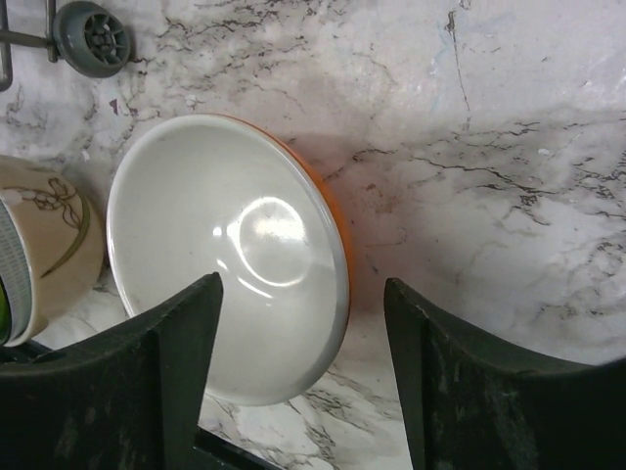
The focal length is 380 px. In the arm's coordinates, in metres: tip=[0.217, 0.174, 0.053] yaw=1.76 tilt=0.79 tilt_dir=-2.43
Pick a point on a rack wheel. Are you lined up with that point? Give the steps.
Rack wheel: pixel (92, 39)
Spot straight below the gripper: (343, 261)
Error right in the picture ~ -0.124 m
Error up in the picture ~ 0.109 m
Picture right, in the arm's axes = (cos(yaw), sin(yaw)) = (cos(1.76), sin(1.76)) = (-0.188, 0.982)
Picture up, in the arm's axes = (-sin(yaw), cos(yaw)) = (-0.982, -0.188)
Move = error right * picture right + error up * picture up = -0.124 * (-0.188, 0.982) + 0.109 * (-0.982, -0.188) = (-0.084, -0.142) m
Goal = tip + move = (0.217, 0.174) + (-0.084, -0.142) = (0.133, 0.032) m
Length of the move = sqrt((-0.084)**2 + (-0.142)**2) = 0.165 m
Lined up (within 0.02 m)? 0.165 >= 0.02, so no
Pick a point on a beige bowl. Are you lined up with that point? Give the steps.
Beige bowl: pixel (51, 227)
Spot straight below the gripper: (343, 261)
Error right in the picture ~ -0.151 m
Error up in the picture ~ 0.015 m
Picture right, in the arm's axes = (cos(yaw), sin(yaw)) = (cos(1.76), sin(1.76)) = (-0.188, 0.982)
Picture up, in the arm's axes = (-sin(yaw), cos(yaw)) = (-0.982, -0.188)
Move = error right * picture right + error up * picture up = -0.151 * (-0.188, 0.982) + 0.015 * (-0.982, -0.188) = (0.014, -0.151) m
Goal = tip + move = (0.217, 0.174) + (0.014, -0.151) = (0.231, 0.023) m
Length of the move = sqrt(0.014**2 + (-0.151)**2) = 0.152 m
Lined up (within 0.02 m)? 0.152 >= 0.02, so no
